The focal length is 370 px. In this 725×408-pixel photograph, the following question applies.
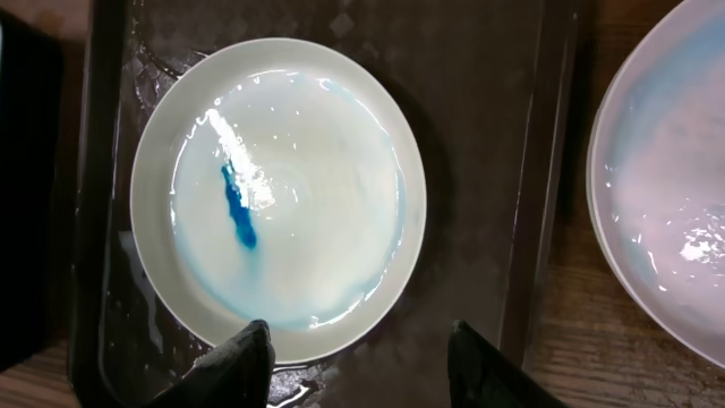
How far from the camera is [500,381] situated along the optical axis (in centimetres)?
6.3

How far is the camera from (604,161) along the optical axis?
0.177 metres

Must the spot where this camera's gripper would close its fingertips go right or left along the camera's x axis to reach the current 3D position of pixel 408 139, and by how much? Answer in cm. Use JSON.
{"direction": "right", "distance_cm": 2.7}

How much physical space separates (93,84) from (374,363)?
267mm

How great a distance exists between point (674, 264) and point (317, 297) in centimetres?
18.8

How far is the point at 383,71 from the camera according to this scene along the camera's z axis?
21.6 centimetres

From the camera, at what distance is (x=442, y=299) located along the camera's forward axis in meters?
0.208

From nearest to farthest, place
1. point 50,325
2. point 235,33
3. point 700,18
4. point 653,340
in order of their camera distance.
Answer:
1. point 700,18
2. point 653,340
3. point 235,33
4. point 50,325

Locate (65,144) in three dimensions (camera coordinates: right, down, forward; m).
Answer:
(-0.221, -0.044, 0.273)

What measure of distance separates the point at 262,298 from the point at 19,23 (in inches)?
9.78

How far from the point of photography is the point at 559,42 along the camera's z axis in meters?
0.192

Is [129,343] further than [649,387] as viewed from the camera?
Yes

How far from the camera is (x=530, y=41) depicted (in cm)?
19.6

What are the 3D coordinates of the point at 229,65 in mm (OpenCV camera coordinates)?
(-82, -87, 231)

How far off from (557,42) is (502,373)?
0.188 m

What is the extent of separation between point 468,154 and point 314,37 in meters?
0.118

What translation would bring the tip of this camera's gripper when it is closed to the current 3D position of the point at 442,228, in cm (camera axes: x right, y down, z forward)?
(4.7, -2.0, 11.3)

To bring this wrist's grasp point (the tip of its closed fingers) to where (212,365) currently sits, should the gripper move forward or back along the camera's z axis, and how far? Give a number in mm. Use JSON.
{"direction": "back", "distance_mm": 27}

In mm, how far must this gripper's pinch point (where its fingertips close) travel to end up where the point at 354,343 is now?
136

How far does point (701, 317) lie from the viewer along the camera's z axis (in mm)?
174

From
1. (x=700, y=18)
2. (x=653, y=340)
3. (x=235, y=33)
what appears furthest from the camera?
(x=235, y=33)

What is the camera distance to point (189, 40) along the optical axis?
24.8 centimetres

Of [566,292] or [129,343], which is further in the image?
[129,343]

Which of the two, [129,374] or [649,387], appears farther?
[129,374]

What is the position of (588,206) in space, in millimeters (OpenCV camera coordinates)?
(119, 2, 190)

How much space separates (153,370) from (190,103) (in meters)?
0.187

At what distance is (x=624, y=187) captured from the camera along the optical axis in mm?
180
